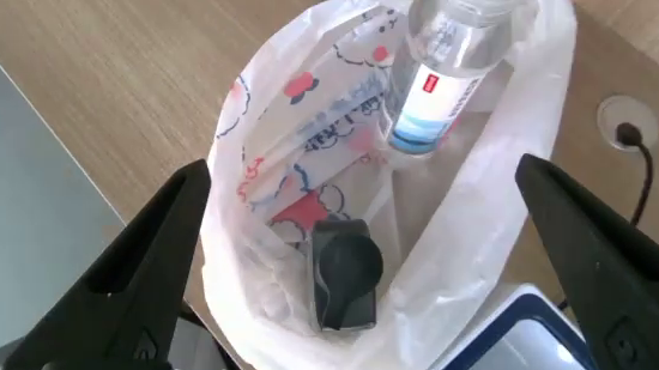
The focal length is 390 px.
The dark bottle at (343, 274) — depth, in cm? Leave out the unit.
18.6
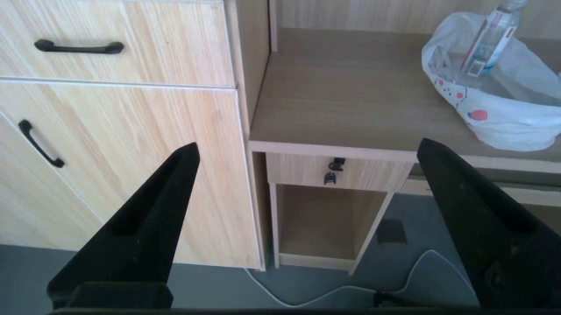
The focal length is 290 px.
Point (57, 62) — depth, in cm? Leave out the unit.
43.7
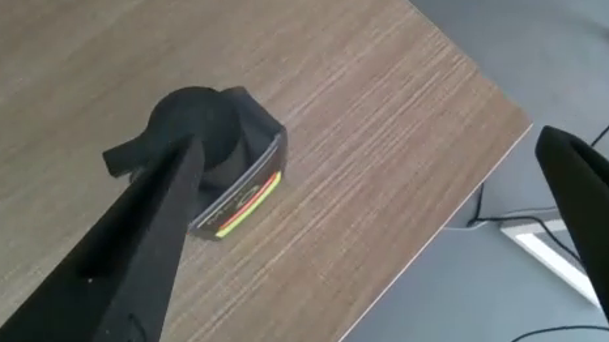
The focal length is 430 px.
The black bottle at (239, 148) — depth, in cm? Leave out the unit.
15.6
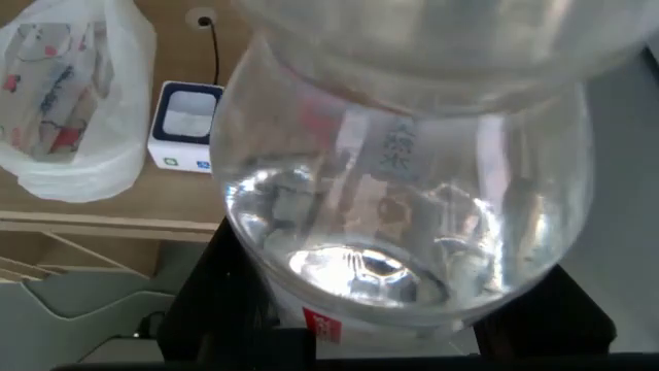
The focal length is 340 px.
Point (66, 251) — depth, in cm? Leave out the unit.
99.3
